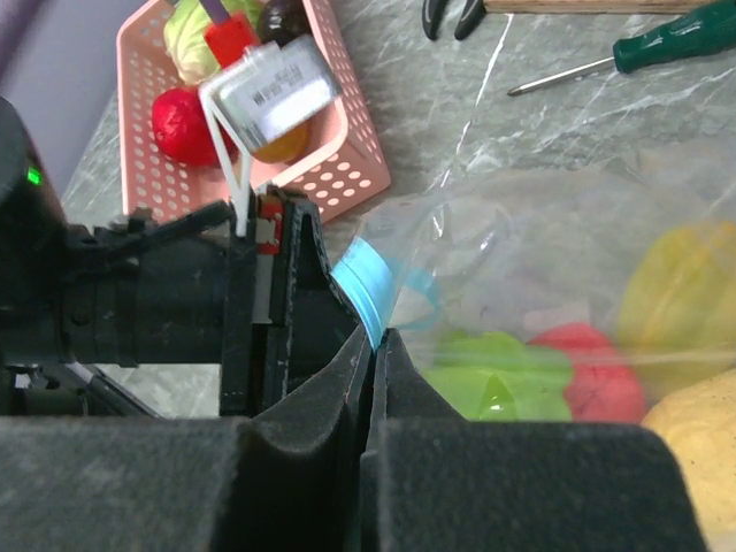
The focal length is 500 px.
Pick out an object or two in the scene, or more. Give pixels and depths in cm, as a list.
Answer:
- zipper [366, 281]: 12.8 cm
- yellow pepper [700, 288]: 25.3 cm

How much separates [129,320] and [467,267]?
21.6 centimetres

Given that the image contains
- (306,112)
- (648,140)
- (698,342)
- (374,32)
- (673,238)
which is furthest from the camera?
(374,32)

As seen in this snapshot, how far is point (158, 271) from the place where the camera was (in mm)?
196

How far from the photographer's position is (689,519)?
0.094ft

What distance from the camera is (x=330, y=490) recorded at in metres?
0.052

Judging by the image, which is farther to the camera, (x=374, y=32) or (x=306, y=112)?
(x=374, y=32)

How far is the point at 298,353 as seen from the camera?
0.227 meters

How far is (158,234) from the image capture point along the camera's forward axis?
199 millimetres

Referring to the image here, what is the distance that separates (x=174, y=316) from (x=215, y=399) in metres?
0.250

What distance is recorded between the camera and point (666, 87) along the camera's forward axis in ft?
1.000

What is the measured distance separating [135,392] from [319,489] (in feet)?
1.596

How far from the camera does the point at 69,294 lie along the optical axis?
0.187m

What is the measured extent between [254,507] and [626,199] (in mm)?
315

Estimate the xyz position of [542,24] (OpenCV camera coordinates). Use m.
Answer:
(0.131, -0.188, 0.364)

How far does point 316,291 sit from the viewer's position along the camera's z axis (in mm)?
220

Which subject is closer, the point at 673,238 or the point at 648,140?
the point at 673,238

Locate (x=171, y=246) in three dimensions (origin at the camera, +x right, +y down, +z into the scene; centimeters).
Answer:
(-7.7, -1.2, 20.1)
